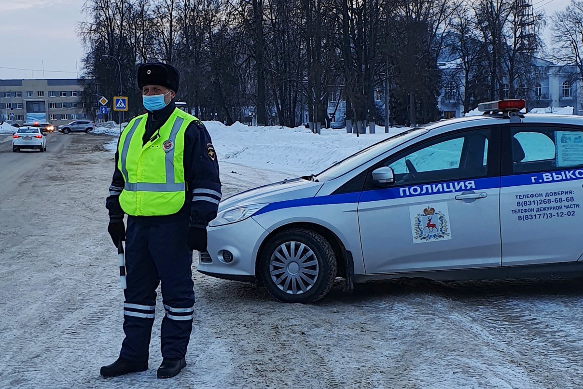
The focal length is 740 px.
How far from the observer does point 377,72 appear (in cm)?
4463

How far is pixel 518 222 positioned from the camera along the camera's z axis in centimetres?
615

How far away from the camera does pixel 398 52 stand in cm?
4022

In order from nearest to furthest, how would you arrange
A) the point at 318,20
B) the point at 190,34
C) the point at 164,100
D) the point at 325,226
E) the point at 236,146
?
the point at 164,100 < the point at 325,226 < the point at 236,146 < the point at 318,20 < the point at 190,34

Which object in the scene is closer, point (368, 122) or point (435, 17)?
point (368, 122)

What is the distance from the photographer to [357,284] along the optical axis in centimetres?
695

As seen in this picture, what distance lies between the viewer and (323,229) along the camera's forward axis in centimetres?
617

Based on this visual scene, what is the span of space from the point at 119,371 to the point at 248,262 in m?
1.85

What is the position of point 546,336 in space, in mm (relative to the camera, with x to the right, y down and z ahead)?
(1793, 995, 5202)

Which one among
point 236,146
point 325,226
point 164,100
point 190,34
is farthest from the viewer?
point 190,34

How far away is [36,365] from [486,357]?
2.85 metres

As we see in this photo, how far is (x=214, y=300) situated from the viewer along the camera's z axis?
21.1 feet

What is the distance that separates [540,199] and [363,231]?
1510 millimetres

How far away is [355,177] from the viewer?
6.21 meters

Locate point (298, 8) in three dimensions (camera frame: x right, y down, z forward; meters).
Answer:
(0.38, -10.19, 40.20)

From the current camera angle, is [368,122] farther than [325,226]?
Yes

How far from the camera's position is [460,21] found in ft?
208

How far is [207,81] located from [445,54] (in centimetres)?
3246

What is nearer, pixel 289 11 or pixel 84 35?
pixel 289 11

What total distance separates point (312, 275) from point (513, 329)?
1.65 metres

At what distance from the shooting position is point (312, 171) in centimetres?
1945

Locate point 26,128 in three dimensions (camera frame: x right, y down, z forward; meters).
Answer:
(-13.55, -3.40, 37.64)

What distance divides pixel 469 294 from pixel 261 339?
2225 mm
